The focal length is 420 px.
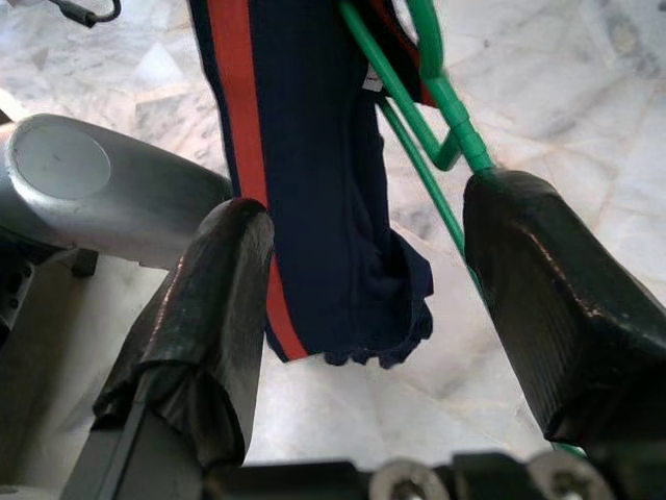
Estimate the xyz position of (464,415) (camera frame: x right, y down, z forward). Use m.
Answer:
(0.240, 0.305, 0.752)

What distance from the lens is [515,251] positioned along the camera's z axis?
0.234ft

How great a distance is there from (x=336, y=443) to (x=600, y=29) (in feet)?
3.926

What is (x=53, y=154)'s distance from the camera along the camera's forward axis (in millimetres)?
253

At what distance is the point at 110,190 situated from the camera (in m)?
0.268

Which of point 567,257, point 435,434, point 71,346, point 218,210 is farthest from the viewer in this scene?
point 71,346

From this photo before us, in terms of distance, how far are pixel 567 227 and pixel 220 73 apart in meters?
0.136

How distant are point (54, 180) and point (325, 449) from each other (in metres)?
0.672

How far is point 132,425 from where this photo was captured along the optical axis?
6.2 centimetres

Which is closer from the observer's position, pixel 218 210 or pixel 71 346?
pixel 218 210

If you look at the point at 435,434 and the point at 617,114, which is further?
the point at 617,114

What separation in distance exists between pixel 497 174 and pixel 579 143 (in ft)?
3.405

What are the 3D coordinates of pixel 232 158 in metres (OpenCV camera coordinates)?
(-0.044, -0.038, 0.186)

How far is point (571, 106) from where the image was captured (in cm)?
99.3

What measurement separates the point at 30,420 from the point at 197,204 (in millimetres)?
873

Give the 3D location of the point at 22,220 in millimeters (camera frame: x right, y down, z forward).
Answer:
(-188, -16, 255)

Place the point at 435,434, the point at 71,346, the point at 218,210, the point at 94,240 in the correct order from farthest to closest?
1. the point at 71,346
2. the point at 435,434
3. the point at 94,240
4. the point at 218,210

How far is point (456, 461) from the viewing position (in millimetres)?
61

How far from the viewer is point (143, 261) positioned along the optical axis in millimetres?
312

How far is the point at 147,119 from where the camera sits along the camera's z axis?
4.004ft

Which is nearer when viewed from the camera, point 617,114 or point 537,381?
point 537,381

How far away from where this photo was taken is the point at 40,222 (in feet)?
0.842

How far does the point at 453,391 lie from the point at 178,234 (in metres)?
0.643
